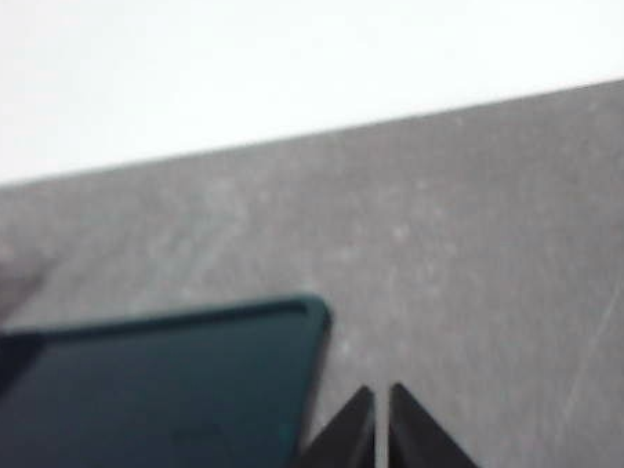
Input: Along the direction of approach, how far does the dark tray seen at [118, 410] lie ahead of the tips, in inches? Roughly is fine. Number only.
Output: 8
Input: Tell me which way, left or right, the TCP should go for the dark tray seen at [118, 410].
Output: left
